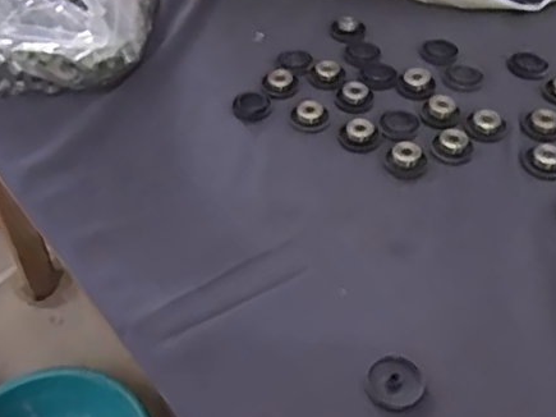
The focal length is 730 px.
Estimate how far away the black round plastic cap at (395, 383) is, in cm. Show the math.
Opposite edges: (364, 385), (425, 385)
Real span ≈ 3.7 cm
Span in the image = 425 − 364 = 61 px
Depth = focal length × real span ÷ span in the image = 730 × 3.7 ÷ 61 = 44.3 cm
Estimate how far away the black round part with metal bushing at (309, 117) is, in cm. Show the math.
Opposite edges: (290, 115), (328, 115)
Real span ≈ 3.1 cm
Span in the image = 328 − 290 = 38 px
Depth = focal length × real span ÷ span in the image = 730 × 3.1 ÷ 38 = 59.6 cm
